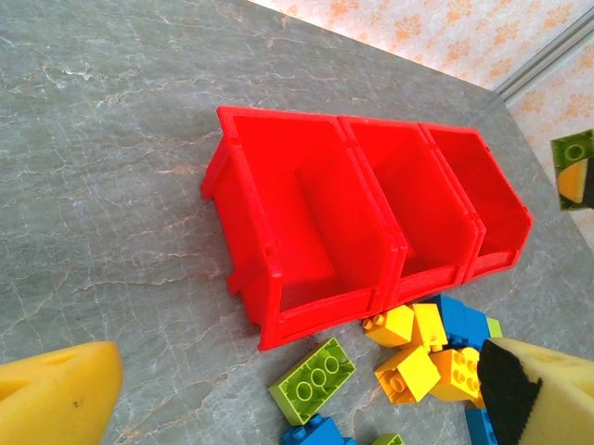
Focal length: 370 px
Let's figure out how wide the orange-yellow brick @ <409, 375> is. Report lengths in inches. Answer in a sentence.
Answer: I'd estimate 1.8 inches.
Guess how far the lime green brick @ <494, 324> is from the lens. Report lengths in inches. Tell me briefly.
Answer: Around 15.1 inches.
